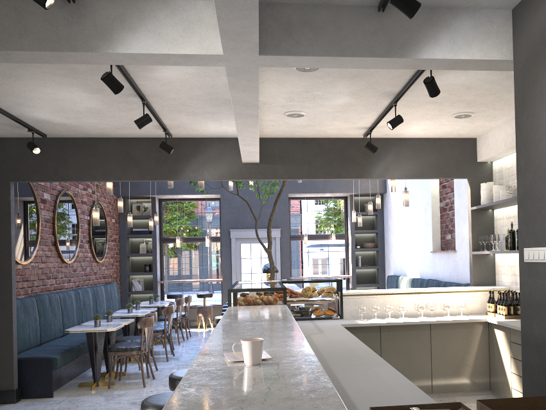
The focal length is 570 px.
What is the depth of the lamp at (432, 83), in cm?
417.5
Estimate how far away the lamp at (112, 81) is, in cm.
390.2
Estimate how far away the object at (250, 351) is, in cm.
230.0
